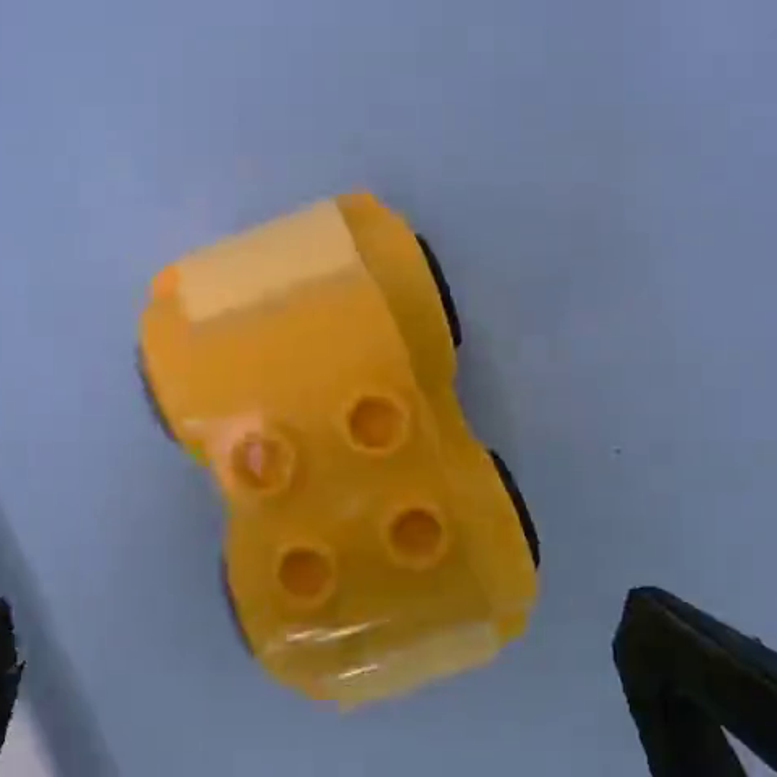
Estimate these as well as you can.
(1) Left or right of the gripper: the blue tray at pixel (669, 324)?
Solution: right
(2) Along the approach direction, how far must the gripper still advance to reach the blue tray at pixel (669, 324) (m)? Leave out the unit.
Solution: 0.067
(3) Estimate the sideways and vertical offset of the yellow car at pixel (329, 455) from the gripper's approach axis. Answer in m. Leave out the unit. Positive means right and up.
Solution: [0.002, 0.021]
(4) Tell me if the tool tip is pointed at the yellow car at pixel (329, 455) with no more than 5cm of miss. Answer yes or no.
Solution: yes
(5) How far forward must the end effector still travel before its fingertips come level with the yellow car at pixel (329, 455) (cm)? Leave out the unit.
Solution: 1.6
